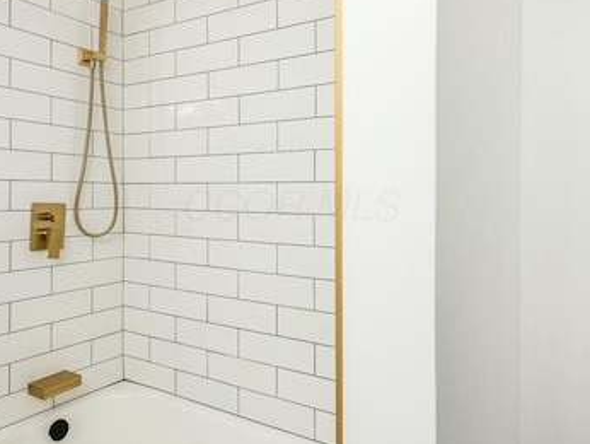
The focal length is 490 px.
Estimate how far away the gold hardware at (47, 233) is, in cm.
173.2
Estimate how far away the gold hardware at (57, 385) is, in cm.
172.8
